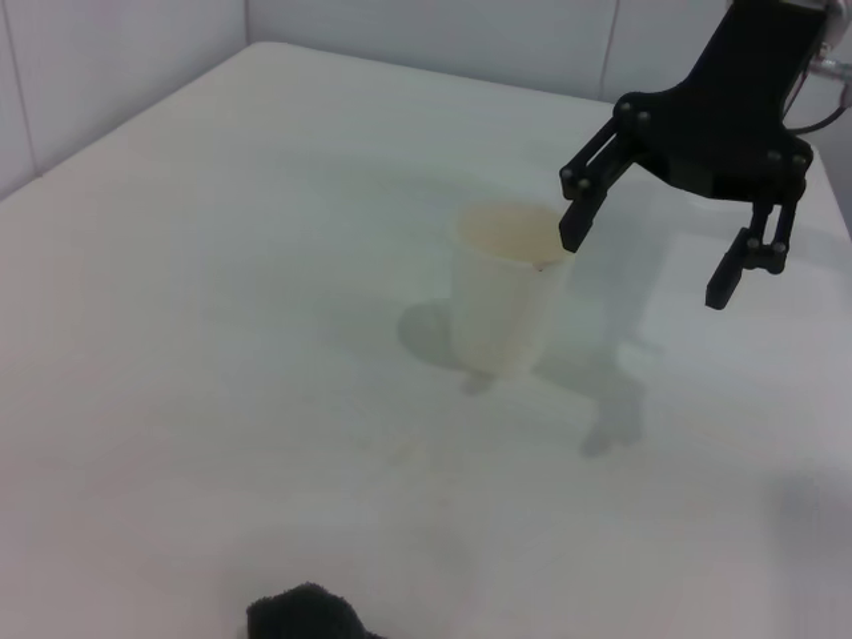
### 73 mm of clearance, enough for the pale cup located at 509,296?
Yes.

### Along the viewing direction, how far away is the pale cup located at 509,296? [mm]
Estimated at 415 mm.

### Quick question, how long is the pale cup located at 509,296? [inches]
Estimated 4 in.

